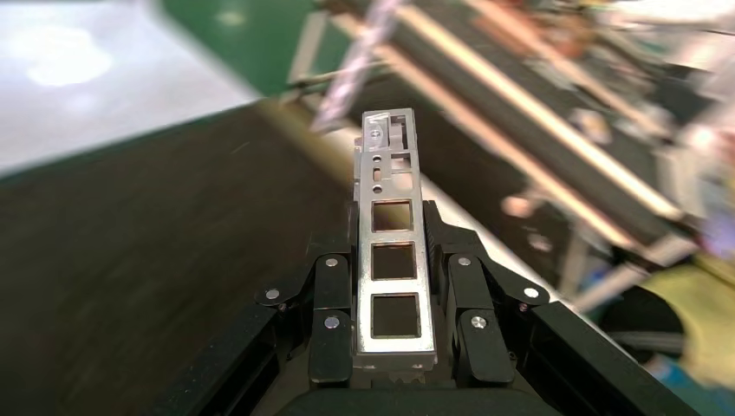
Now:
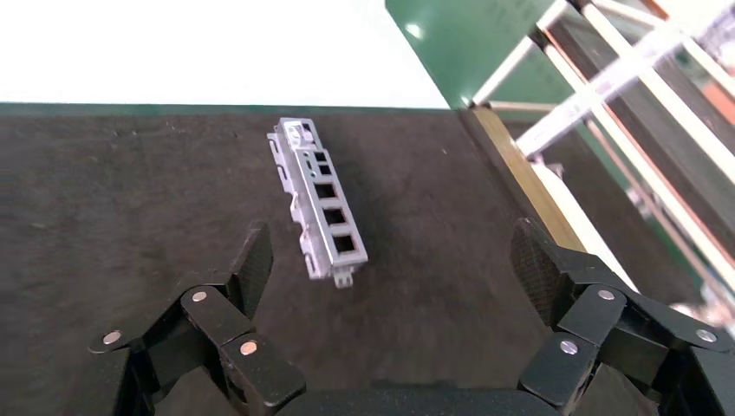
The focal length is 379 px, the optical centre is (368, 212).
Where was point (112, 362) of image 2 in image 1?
on the gripper
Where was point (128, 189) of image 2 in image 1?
out of view
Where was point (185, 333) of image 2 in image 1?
on the gripper
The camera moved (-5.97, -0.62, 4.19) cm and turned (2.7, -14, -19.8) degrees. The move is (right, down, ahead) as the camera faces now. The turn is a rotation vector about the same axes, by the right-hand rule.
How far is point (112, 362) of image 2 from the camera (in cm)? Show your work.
Same point in image 1: it moves with the camera, so can't triangulate
Depth ~ 8.3 cm
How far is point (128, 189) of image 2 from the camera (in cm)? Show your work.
Same point in image 1: out of view, so can't triangulate
Depth ~ 25.9 cm
